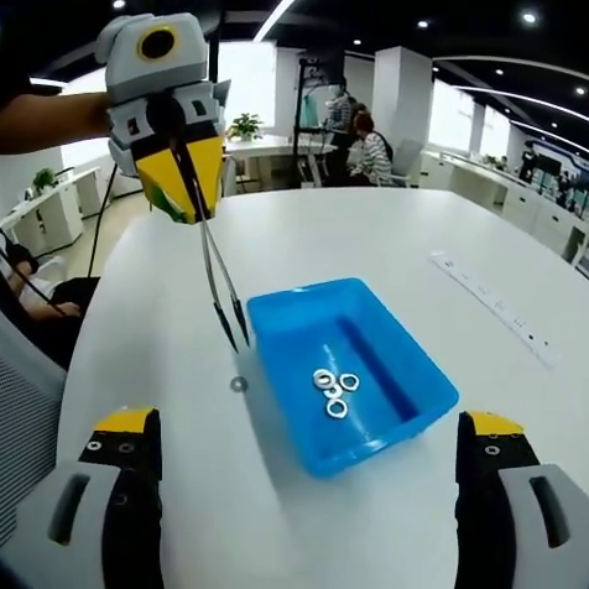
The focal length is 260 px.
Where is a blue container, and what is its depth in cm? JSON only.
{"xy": [331, 326], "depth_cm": 28.7}
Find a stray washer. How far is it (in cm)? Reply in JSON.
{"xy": [350, 381], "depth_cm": 23.2}
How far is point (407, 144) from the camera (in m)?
1.997
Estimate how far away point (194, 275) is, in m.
0.360
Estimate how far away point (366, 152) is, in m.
1.956
